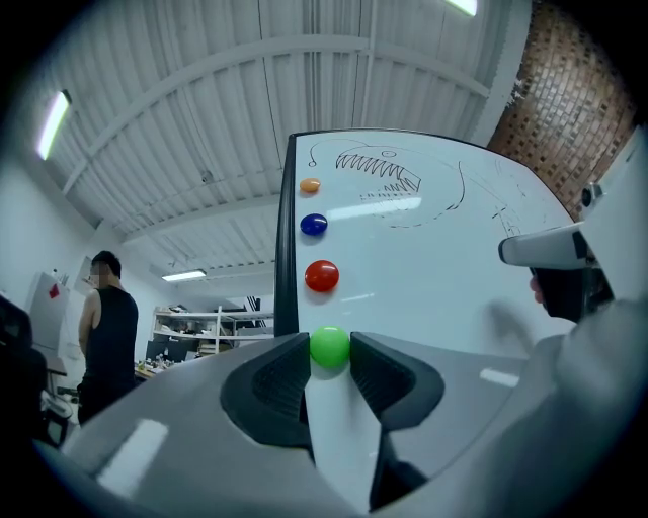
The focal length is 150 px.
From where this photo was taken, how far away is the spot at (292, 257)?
145mm.
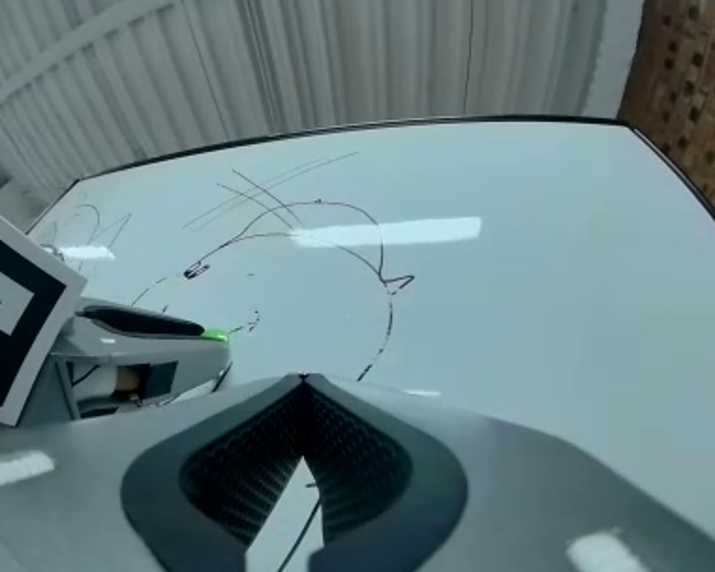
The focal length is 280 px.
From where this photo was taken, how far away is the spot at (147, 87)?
1220mm.
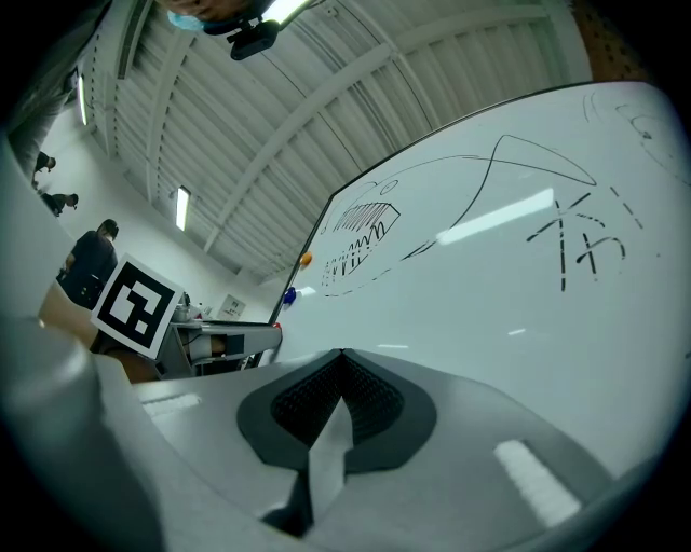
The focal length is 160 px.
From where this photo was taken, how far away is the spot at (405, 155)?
290mm.
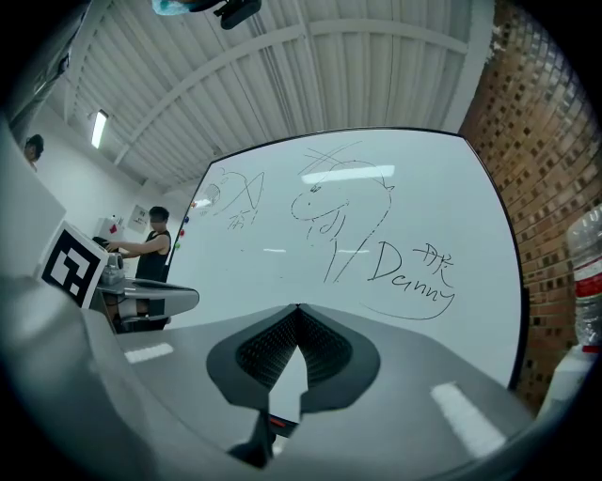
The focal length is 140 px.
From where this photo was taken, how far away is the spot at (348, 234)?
309mm.
